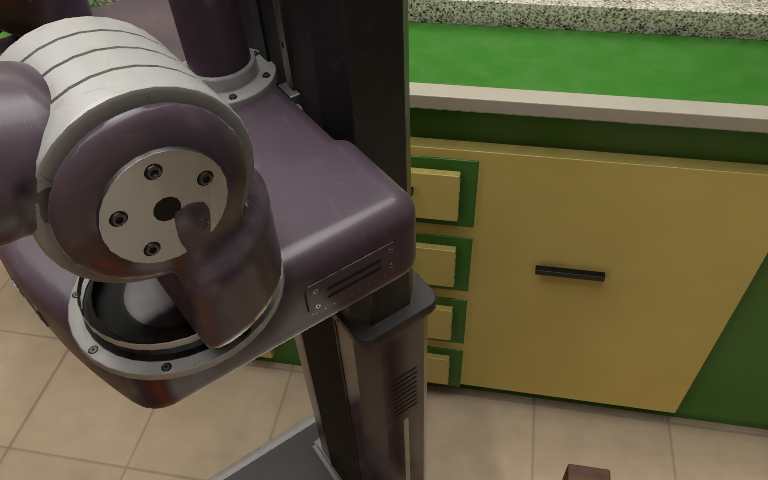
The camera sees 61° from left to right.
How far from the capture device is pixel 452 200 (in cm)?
115.1

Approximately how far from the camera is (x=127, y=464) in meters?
1.57

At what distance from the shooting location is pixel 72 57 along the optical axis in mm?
283

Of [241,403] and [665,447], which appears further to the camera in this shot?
[241,403]

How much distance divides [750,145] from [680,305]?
14.80 inches

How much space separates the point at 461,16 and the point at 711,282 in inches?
26.98

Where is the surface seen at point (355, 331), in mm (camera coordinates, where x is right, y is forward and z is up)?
(-31, 712, -101)

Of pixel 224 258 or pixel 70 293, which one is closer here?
pixel 224 258

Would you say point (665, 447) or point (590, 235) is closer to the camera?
point (590, 235)

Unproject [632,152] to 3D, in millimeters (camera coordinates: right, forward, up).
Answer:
(406, 1058, 143)

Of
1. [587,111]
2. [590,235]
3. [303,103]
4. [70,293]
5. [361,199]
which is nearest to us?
[70,293]

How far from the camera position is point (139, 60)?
28.7cm

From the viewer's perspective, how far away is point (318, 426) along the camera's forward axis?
1203 millimetres

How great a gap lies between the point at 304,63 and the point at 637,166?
72.2 centimetres

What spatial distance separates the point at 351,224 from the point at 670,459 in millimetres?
1401

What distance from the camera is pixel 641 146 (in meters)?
1.05

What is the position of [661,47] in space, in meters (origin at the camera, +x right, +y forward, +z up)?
(0.500, 1.168, 0.347)

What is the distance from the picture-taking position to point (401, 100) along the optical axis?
53.2 centimetres

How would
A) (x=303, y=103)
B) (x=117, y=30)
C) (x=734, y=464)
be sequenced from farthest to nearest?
(x=734, y=464), (x=303, y=103), (x=117, y=30)

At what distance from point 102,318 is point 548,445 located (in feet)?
4.53

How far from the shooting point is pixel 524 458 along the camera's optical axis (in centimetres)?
154.2

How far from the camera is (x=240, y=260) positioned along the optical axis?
331 millimetres

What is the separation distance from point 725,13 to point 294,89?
956 mm
